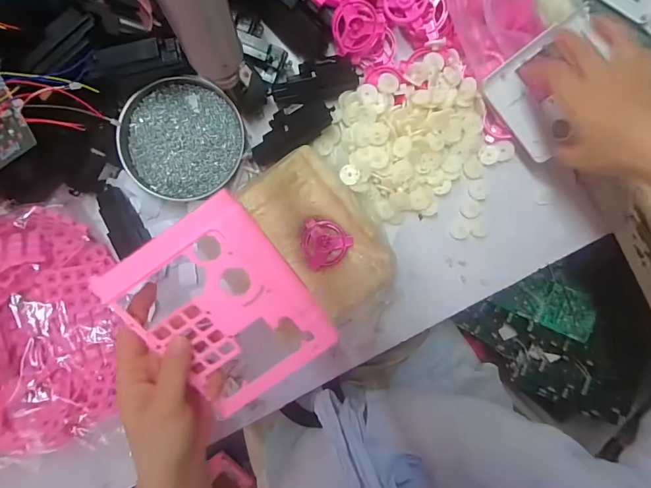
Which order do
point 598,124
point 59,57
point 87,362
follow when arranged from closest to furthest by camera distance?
point 598,124 < point 59,57 < point 87,362

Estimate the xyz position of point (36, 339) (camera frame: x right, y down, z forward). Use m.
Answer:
(-0.294, 0.098, 0.386)

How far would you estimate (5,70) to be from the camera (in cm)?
33.3

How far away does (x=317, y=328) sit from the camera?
32.9 cm

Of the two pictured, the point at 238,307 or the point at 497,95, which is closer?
the point at 238,307

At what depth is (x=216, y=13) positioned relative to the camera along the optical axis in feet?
0.645

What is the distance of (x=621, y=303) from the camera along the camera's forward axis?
0.612m

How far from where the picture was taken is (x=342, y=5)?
38.3 cm

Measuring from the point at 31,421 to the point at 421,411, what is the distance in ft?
1.257

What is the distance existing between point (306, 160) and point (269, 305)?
17.6 centimetres

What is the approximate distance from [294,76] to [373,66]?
0.303ft

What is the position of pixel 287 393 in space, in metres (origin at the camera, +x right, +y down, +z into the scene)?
(-0.045, 0.178, 0.452)

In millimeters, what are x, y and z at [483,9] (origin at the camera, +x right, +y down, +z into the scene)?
(169, -250, 405)

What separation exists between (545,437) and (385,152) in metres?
0.304

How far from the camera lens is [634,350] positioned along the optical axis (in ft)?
1.989

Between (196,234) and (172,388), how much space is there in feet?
0.396

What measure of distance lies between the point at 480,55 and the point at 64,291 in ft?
1.706

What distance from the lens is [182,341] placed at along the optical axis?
1.010ft

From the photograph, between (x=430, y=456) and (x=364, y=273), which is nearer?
(x=430, y=456)

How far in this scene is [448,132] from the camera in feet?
1.406

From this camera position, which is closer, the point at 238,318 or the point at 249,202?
the point at 238,318

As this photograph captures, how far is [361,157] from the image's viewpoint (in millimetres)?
423

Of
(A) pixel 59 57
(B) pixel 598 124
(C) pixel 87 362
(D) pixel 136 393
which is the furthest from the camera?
(C) pixel 87 362
